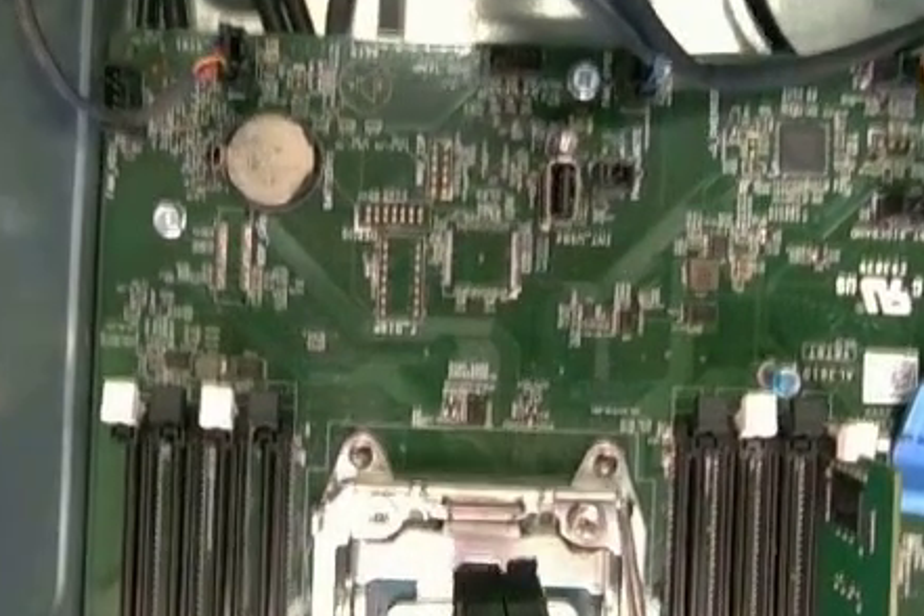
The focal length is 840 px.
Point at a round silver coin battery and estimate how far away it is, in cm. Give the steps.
Position in the image: (271, 160)
Edges: (241, 125), (303, 195)
Apparent size = sqrt((303 - 241)^2 + (195 - 125)^2) = 94 px
Physical size ≈ 2.1 cm
Distance from the camera = focal length * physical size / apparent size = 840 * 2.1 / 94 = 18.8 cm
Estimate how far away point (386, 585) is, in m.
0.18
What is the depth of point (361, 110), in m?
0.19
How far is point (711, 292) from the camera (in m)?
0.19
